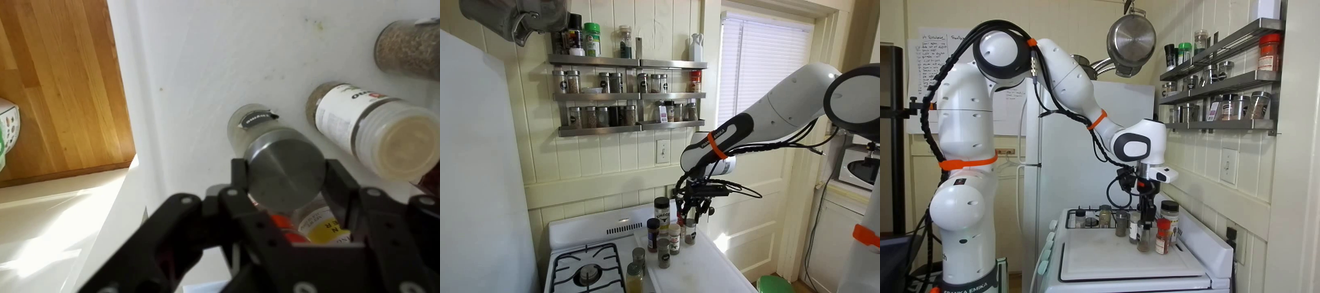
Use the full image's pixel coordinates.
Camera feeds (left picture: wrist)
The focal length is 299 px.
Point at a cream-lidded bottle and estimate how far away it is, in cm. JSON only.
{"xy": [401, 140], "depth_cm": 16.3}
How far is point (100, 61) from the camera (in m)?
1.113
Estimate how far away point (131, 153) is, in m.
1.259
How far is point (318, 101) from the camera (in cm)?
24.0
